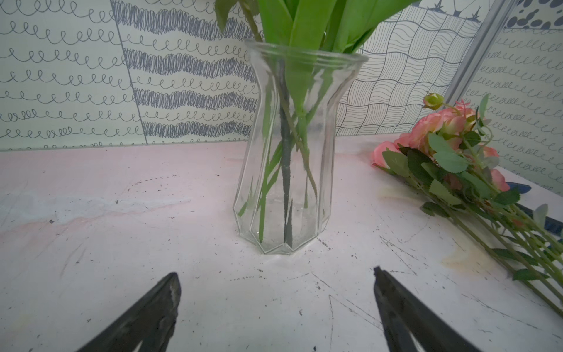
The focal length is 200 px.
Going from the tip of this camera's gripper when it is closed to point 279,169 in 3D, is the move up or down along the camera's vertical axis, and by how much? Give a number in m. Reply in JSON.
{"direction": "up", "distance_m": 0.052}

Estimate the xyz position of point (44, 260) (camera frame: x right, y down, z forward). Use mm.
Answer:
(-214, 77, 181)

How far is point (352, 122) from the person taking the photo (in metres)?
0.526

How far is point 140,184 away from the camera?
273 millimetres

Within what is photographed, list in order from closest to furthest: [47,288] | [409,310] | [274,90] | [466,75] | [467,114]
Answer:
1. [409,310]
2. [274,90]
3. [47,288]
4. [467,114]
5. [466,75]

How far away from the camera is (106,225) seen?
0.217m

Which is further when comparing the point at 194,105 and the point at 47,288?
the point at 194,105

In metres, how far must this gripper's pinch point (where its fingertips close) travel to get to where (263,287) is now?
0.104

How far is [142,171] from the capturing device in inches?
11.74

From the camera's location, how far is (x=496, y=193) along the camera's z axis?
0.814ft

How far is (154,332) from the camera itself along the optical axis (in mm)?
80

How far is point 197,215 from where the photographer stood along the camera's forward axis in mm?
243

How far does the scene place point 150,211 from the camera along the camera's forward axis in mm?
240

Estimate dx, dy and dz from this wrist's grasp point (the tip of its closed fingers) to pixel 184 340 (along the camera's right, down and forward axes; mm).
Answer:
(-70, 69, 53)

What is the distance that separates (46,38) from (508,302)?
637 mm

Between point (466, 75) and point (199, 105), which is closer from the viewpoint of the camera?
point (199, 105)

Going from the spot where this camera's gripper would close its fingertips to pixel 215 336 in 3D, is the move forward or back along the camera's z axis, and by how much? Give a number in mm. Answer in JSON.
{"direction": "forward", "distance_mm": 57}

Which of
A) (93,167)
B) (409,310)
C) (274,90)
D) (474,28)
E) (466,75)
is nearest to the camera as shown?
(409,310)

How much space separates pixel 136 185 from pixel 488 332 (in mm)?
412

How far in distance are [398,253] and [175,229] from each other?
261 mm

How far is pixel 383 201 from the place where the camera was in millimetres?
307

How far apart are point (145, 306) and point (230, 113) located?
37.6cm

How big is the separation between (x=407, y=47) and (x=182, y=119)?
0.528 metres

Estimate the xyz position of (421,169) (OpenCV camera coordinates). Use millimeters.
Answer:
(228, -3, 311)

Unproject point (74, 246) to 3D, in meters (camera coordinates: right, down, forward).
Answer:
(-0.200, 0.070, 0.195)

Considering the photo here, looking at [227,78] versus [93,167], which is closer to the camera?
[93,167]

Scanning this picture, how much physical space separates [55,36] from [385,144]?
1.765 ft
